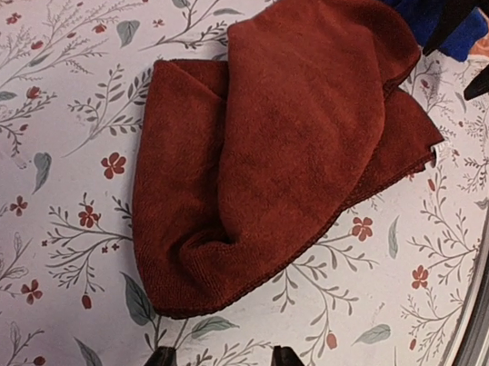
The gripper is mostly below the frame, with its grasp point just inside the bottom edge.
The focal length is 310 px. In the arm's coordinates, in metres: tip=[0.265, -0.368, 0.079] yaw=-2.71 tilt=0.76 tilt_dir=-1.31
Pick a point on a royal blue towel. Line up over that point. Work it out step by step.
Royal blue towel: at (421, 7)
Spot straight below the gripper: (204, 335)
Offset right in the picture ≈ 0.212 m
Offset up in the picture ≈ 0.283 m
Picture right, in the arm's axes = (cos(yaw), sin(yaw)) = (cos(-2.71), sin(-2.71)) = (-0.908, -0.418)
Picture up, in the arm's axes = (-sin(yaw), cos(yaw)) = (0.418, -0.908)
Move = offset right * picture right + offset up * picture up = 0.212 * (-0.908, -0.418) + 0.283 * (0.418, -0.908) = (-0.074, -0.346) m
New position = tip + move = (0.265, -0.368) + (-0.074, -0.346) = (0.191, -0.714) m
Length of the move = sqrt((-0.074)^2 + (-0.346)^2) = 0.354 m
Lined up before moving (within 0.02 m)? 0.354 >= 0.02, so no
